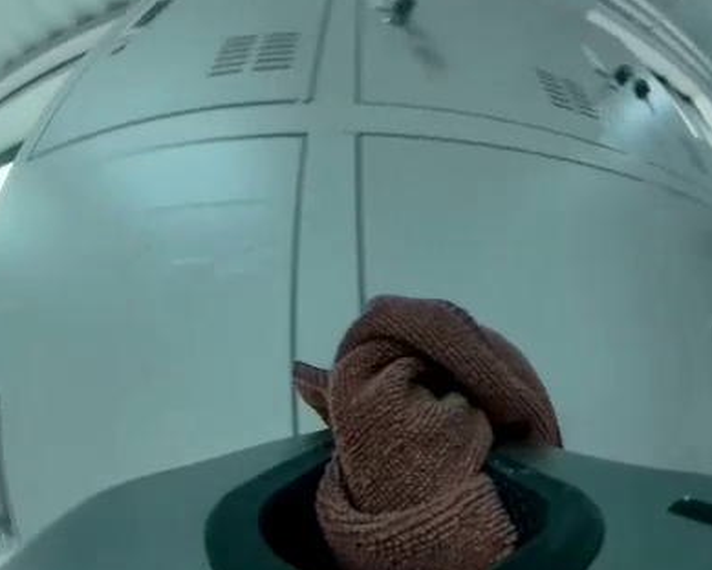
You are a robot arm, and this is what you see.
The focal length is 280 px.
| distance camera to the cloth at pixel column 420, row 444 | 6.2 cm. |
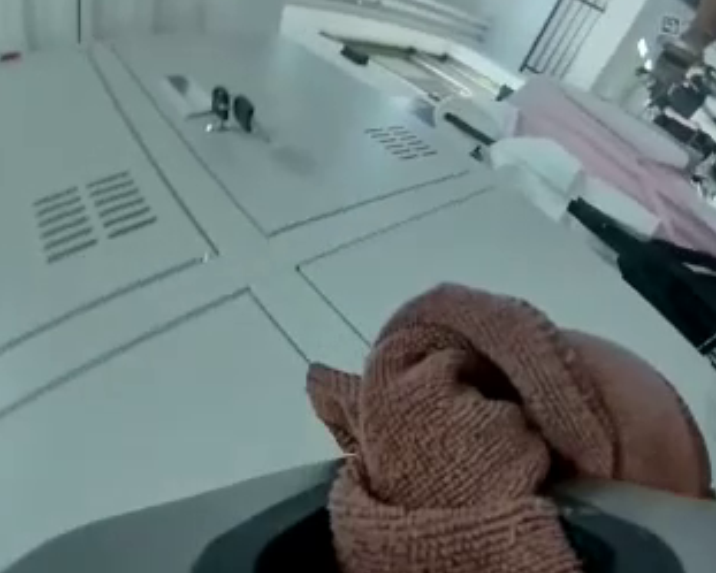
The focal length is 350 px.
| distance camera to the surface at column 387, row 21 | 388.0 cm. |
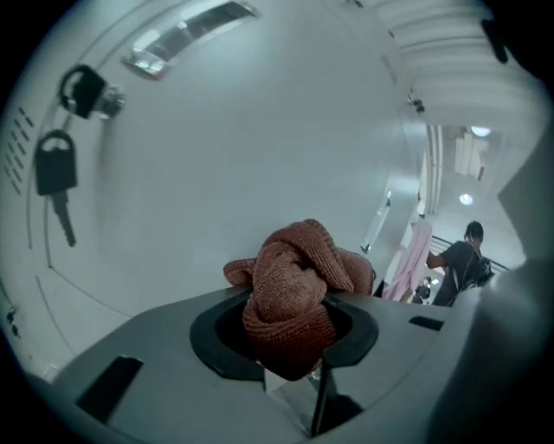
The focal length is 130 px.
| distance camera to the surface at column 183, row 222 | 7.2 cm. |
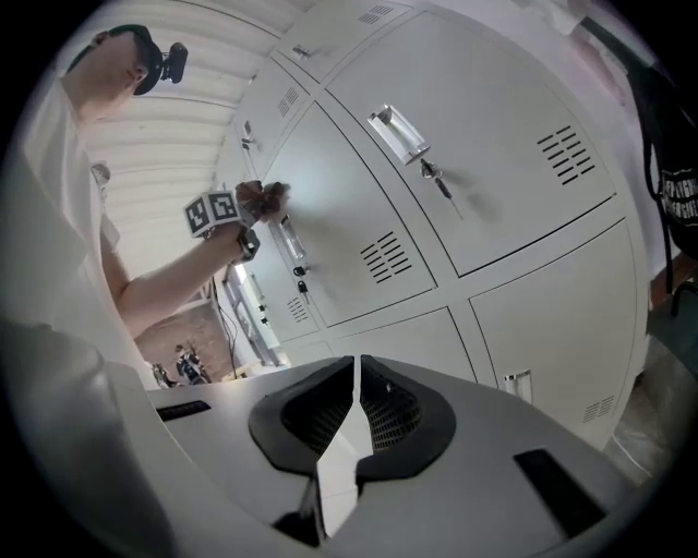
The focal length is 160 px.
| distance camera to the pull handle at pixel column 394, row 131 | 18.6 cm. |
